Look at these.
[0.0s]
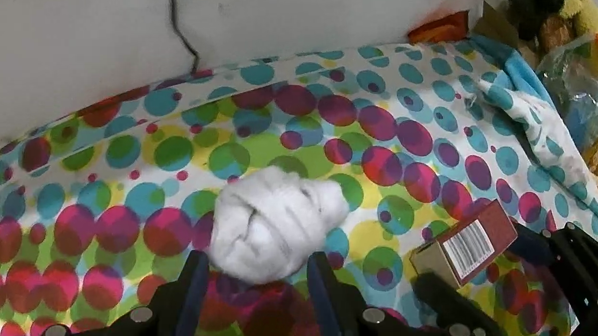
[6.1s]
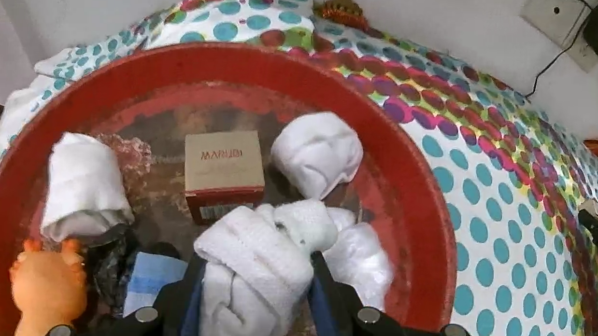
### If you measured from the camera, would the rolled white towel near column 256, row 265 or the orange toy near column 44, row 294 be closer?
the rolled white towel

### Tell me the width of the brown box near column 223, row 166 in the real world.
1.7 inches

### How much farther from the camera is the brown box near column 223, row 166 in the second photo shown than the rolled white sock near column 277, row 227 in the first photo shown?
1.7 inches

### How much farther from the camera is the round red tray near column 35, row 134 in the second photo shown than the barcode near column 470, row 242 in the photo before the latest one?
2.5 inches

